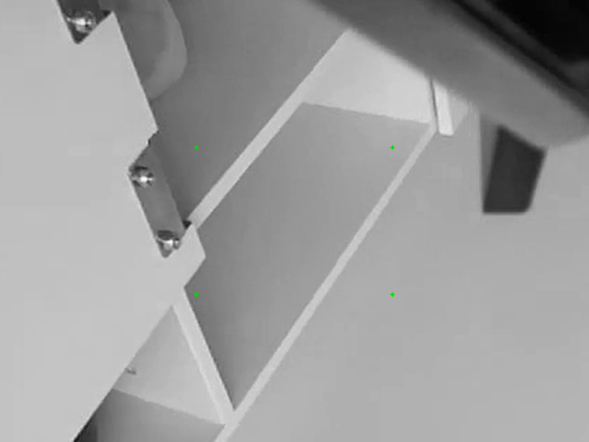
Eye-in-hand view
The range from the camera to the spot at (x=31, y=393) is 35.0cm.
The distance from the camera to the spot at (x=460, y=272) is 65.6cm.
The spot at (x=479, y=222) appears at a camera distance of 68.7cm.
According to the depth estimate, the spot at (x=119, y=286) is 37.8cm from the camera.
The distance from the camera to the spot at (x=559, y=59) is 10.7cm.
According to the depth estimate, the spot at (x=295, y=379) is 61.4cm from the camera.
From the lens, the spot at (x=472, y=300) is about 63.4cm away.
